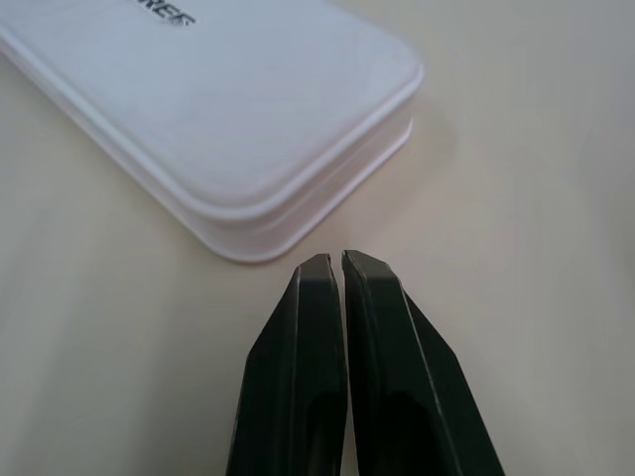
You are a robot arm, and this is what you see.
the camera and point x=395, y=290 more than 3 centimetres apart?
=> Yep.
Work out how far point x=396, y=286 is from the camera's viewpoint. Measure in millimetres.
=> 73 millimetres.
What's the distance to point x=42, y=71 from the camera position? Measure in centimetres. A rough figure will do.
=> 12 centimetres.
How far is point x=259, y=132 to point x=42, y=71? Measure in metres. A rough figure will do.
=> 0.08 metres.
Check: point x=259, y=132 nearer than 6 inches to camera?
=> Yep.
